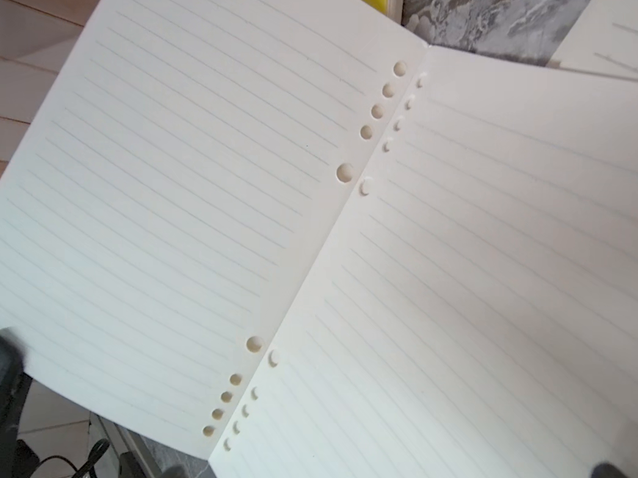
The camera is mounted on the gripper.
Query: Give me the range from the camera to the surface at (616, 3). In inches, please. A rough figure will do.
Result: The camera is 4 inches from the surface at (616, 3).
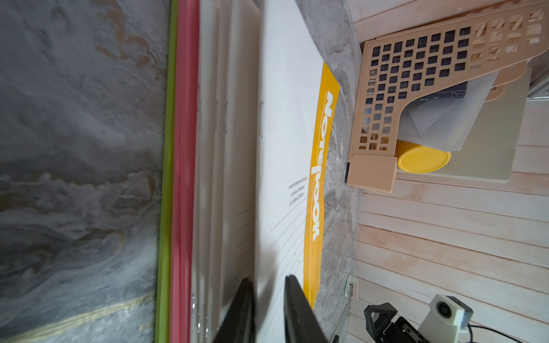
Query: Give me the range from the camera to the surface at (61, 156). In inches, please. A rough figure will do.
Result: The camera is 3 inches from the surface at (61, 156).
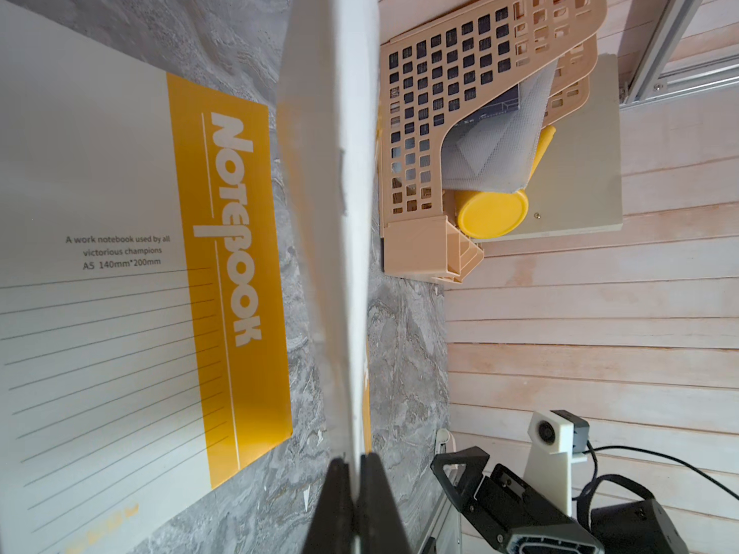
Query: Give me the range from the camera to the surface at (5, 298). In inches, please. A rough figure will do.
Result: The camera is 5 inches from the surface at (5, 298).
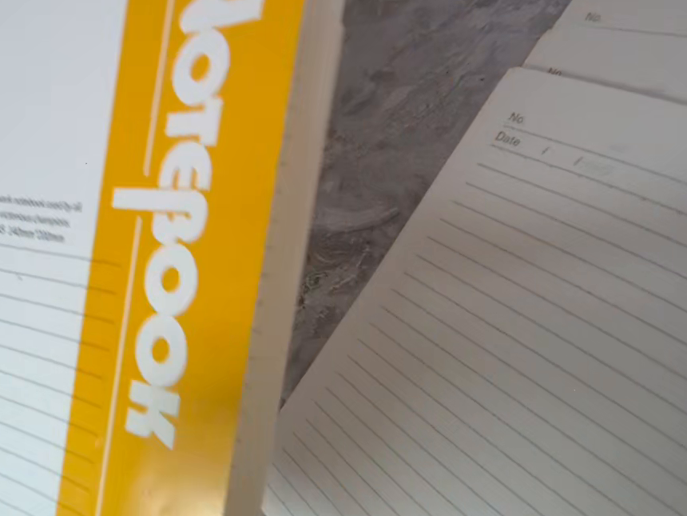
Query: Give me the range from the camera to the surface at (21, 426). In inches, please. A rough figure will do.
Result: The camera is 6 inches from the surface at (21, 426).
